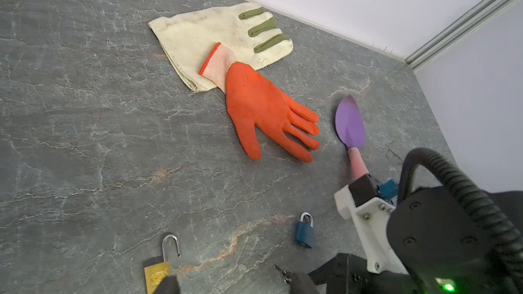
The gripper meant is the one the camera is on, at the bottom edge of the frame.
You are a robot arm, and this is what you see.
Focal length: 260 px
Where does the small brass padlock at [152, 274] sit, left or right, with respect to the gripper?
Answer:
left
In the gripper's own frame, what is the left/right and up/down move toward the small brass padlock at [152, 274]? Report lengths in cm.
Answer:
7.2 left; 12.8 down
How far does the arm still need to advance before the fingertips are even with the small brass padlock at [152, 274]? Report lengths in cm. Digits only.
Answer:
10.8
